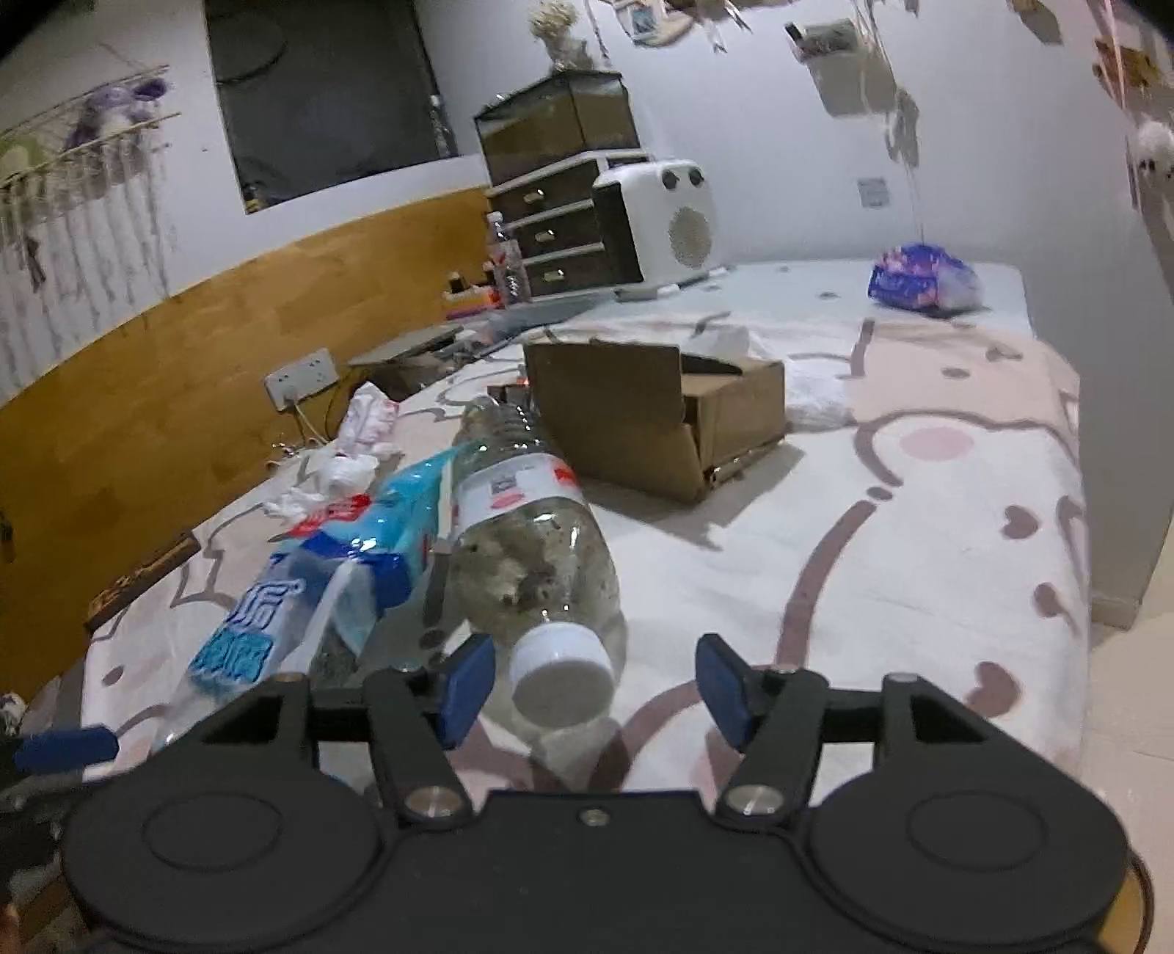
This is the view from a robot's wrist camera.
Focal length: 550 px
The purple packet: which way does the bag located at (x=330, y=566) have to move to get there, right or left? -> right
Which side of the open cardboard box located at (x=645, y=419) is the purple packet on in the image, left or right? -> right
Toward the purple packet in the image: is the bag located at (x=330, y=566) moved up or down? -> up
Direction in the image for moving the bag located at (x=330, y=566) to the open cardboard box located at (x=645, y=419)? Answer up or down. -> up
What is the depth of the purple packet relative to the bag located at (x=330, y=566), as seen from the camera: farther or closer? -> farther
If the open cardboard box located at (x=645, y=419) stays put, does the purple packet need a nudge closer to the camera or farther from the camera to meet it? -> closer
